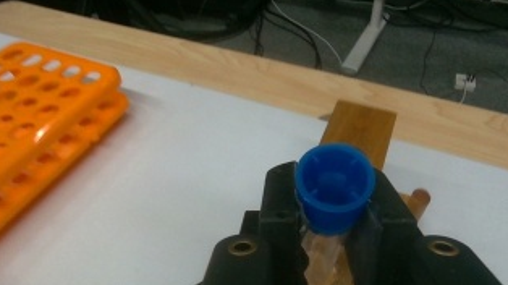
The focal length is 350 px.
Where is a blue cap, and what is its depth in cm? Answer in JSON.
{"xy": [334, 175], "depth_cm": 8.7}
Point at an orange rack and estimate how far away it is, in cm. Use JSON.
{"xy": [36, 102], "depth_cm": 27.1}
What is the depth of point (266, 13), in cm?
173.9
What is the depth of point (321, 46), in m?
1.555
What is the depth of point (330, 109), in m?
0.359
